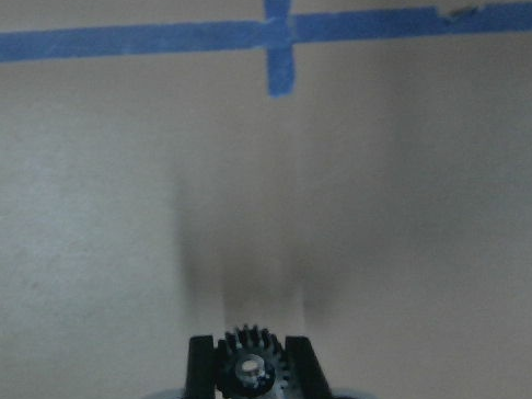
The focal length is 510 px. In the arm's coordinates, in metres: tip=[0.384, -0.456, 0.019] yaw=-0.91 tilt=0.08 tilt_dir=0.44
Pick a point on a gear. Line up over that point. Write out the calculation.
Gear: pixel (251, 368)
Going straight down, the gripper lands at: (249, 370)
Error right in the image ≈ -0.001 m
Error up in the image ≈ 0.006 m
Image right, in the arm's axes = (cos(yaw), sin(yaw)) = (cos(-0.91), sin(-0.91)) = (0.614, -0.790)
Image up, in the arm's axes = (-sin(yaw), cos(yaw)) = (0.790, 0.614)
Move = error right · image right + error up · image up = -0.001 · (0.614, -0.790) + 0.006 · (0.790, 0.614) = (0.004, 0.004) m
Target = tip + move = (0.384, -0.456) + (0.004, 0.004) = (0.388, -0.452) m
Distance to move = √(0.004² + 0.004²) = 0.006 m
Lined up before moving (within 0.02 m)? 0.006 < 0.02, so yes
